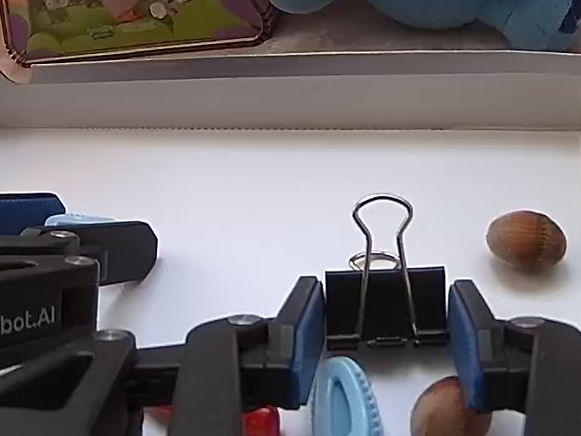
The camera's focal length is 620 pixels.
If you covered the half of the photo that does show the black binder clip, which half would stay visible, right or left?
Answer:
Left
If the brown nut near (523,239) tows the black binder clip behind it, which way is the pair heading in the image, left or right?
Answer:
Right
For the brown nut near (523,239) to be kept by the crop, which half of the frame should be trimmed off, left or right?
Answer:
Left
